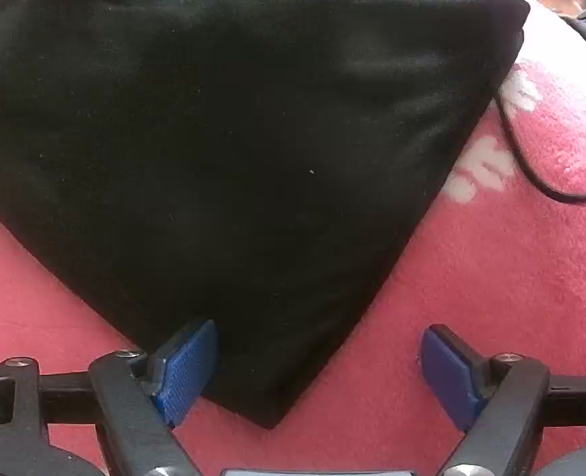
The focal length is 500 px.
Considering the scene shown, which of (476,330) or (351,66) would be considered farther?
(351,66)

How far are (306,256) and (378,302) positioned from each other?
0.029m

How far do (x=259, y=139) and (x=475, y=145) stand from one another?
9.2 cm

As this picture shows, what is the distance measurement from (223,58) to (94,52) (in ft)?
0.198

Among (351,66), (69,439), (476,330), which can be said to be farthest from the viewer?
(351,66)

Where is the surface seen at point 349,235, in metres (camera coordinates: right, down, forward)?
(0.020, -0.001, 0.174)

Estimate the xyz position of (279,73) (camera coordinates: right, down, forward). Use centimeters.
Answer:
(-0.6, -6.7, 19.8)

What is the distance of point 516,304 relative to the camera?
16.8 centimetres

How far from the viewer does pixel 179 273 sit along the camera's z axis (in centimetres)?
16.4

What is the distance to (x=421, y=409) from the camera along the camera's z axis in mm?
152

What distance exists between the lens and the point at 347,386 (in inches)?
6.15

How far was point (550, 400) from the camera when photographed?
0.090 m

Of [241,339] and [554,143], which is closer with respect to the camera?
[241,339]

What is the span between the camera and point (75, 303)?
6.58 inches

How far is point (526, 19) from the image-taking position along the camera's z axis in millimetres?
235

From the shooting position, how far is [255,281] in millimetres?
165

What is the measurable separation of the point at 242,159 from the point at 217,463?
0.105 m

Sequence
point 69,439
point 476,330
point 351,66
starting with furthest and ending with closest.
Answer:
point 351,66, point 476,330, point 69,439

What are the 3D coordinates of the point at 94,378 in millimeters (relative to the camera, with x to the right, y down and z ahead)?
(-40, 28, 93)

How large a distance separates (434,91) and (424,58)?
0.061ft

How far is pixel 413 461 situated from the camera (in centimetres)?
14.4

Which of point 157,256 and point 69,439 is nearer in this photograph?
point 69,439

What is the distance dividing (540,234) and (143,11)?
0.202 metres
